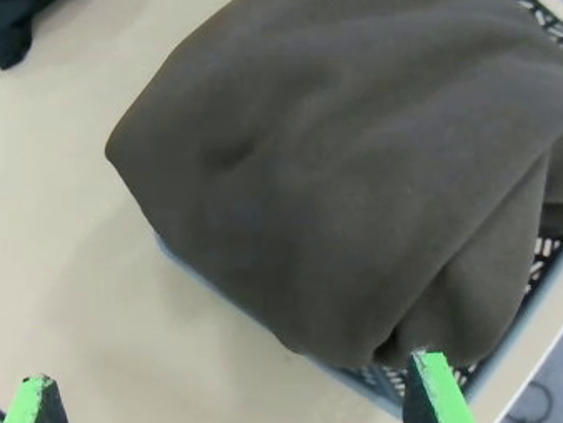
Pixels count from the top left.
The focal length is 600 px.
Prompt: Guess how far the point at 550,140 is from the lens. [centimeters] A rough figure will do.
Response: approx. 23 cm

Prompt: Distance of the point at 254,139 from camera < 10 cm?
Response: no

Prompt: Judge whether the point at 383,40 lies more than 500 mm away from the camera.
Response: no

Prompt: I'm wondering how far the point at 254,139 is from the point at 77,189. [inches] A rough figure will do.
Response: approx. 9 in

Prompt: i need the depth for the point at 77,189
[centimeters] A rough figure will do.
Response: approx. 45 cm

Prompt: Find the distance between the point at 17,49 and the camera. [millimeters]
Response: approx. 431 mm

